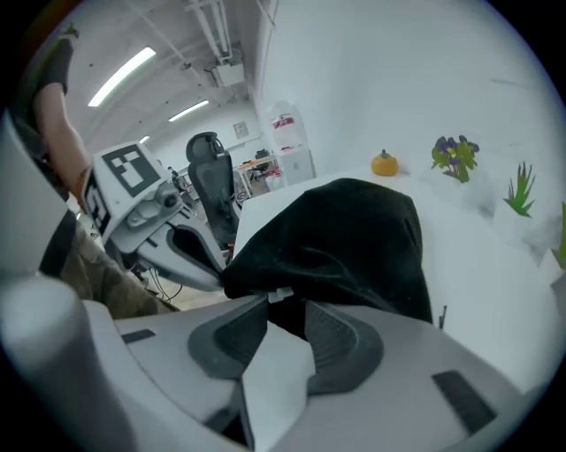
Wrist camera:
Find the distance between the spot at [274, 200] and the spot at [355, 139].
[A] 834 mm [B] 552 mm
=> [B]
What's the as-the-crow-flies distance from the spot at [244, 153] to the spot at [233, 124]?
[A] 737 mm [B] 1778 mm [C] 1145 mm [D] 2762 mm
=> [C]
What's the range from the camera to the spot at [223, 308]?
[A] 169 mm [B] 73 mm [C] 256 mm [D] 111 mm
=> [B]
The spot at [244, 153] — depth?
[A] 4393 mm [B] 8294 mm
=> [A]
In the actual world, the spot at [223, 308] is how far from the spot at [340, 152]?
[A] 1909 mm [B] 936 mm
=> [B]
